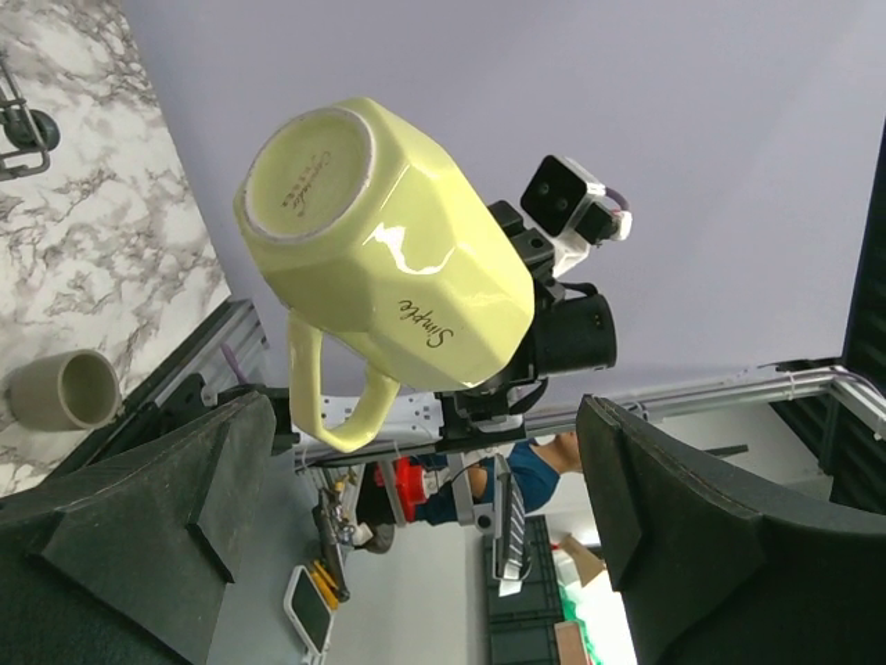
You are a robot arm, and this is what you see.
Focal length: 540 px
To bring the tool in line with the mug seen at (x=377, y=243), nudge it left.
